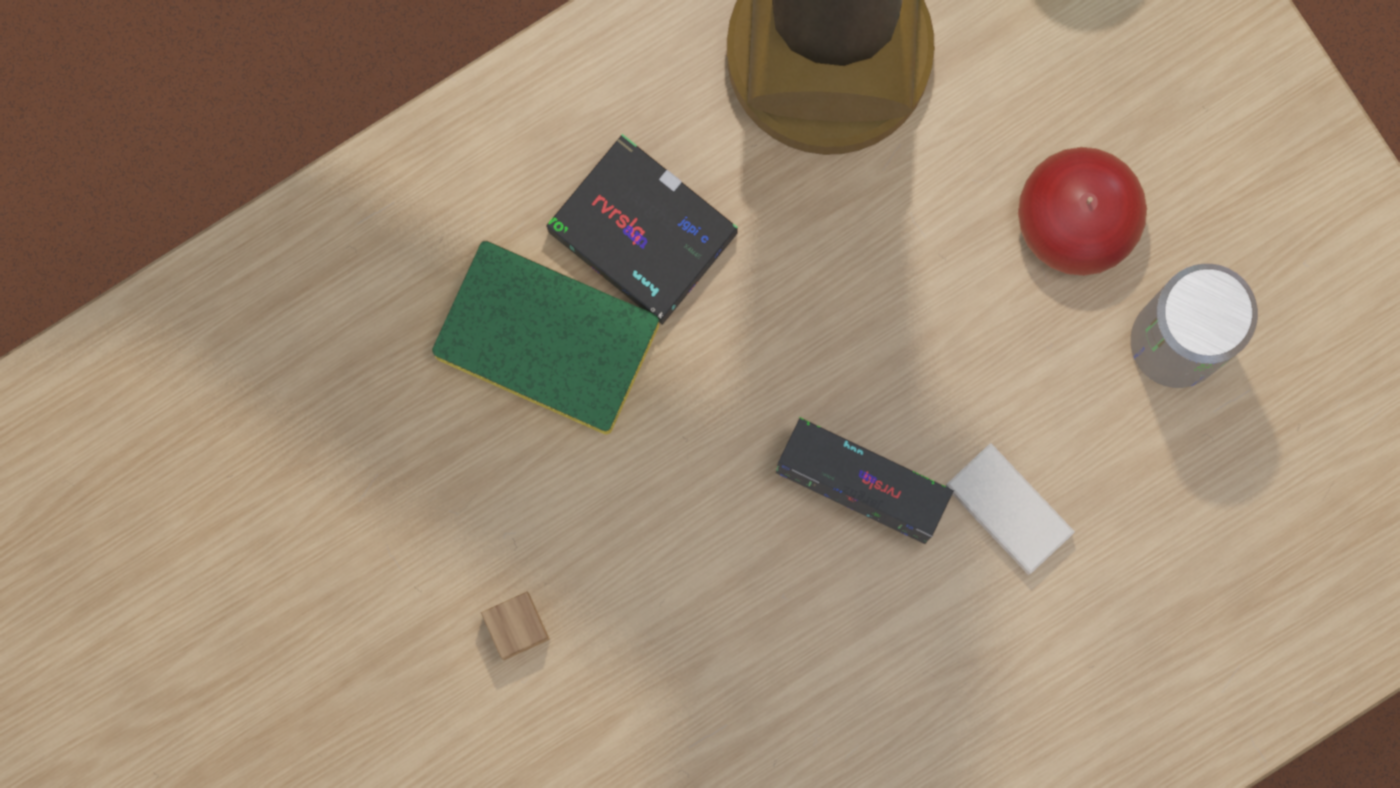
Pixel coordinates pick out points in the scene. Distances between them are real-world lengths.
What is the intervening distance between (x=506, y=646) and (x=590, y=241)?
228 mm

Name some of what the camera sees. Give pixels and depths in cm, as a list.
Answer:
- sponge (545, 337): 205.5 cm
- block (1009, 509): 205.3 cm

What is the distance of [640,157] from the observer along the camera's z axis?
2063 millimetres

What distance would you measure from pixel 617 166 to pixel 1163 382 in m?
0.326

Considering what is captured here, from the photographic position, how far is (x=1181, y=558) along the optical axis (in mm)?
2068

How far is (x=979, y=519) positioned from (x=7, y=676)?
1.792ft

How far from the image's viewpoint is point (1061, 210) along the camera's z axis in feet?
6.640

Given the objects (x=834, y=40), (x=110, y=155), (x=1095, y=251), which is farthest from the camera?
(x=110, y=155)

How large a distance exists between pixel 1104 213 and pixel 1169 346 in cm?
10.6

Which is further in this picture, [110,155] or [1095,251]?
[110,155]

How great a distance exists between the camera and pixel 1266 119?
2.093 m

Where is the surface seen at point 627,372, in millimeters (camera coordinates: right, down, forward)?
(-40, -12, 2053)

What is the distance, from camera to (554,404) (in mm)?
2051

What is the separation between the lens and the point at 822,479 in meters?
1.999

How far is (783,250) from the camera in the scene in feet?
6.844

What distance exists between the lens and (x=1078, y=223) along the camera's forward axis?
6.636 feet

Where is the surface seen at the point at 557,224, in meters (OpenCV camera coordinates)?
(-0.079, -0.094, 2.059)

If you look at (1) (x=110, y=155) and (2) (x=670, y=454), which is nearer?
(2) (x=670, y=454)
